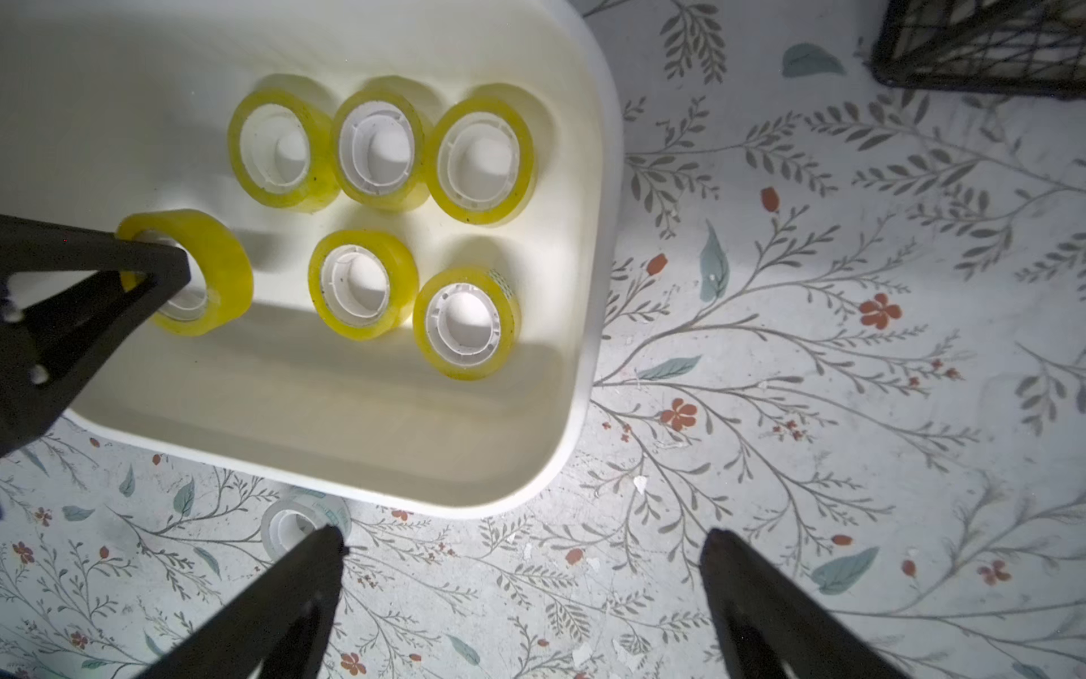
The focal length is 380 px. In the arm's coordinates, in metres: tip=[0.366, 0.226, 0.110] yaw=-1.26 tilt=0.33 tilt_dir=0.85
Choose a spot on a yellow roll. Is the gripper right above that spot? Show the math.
Yellow roll: at (363, 274)
Going straight down, the gripper lands at: (548, 474)
Gap right in the picture ≈ -0.104 m
Gap up in the picture ≈ 0.060 m
Picture right, in the arm's axes = (cos(yaw), sin(yaw)) = (cos(-1.26), sin(-1.26)) = (0.306, -0.952)
Picture up, in the arm's axes = (-sin(yaw), cos(yaw)) = (0.952, 0.306)
Move = gap right × picture right + gap up × picture up = -0.104 × (0.306, -0.952) + 0.060 × (0.952, 0.306) = (0.025, 0.117) m
New position = tip + move = (0.366, 0.226) + (0.025, 0.117) = (0.391, 0.343) m
Length of the move = √(0.025² + 0.117²) = 0.120 m
Lined up (within 0.02 m)? 0.120 ≥ 0.02, so no
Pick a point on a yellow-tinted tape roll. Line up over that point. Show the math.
Yellow-tinted tape roll: at (273, 114)
Going straight down, the gripper lands at: (548, 474)
Gap right in the picture ≈ -0.137 m
Gap up in the picture ≈ 0.128 m
Picture right, in the arm's axes = (cos(yaw), sin(yaw)) = (cos(-1.26), sin(-1.26)) = (0.306, -0.952)
Picture up, in the arm's axes = (-sin(yaw), cos(yaw)) = (0.952, 0.306)
Move = gap right × picture right + gap up × picture up = -0.137 × (0.306, -0.952) + 0.128 × (0.952, 0.306) = (0.080, 0.170) m
New position = tip + move = (0.366, 0.226) + (0.080, 0.170) = (0.446, 0.396) m
Length of the move = √(0.080² + 0.170²) = 0.188 m
Lined up already (within 0.02 m)? 0.188 ≥ 0.02, so no
